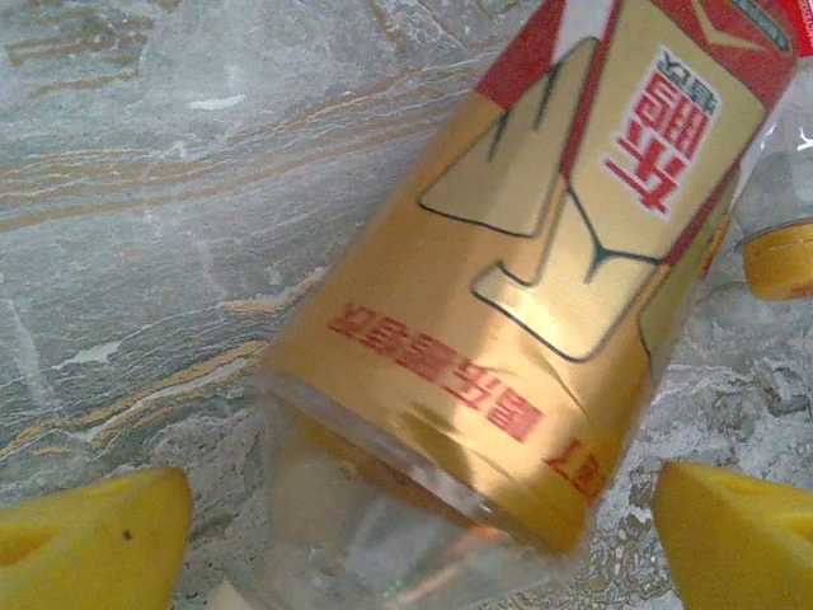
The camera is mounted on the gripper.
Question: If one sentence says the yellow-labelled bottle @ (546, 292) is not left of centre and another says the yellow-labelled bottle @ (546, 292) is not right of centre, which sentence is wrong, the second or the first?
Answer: the second

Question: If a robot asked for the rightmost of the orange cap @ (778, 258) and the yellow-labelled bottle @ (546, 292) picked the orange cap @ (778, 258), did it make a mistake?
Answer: no

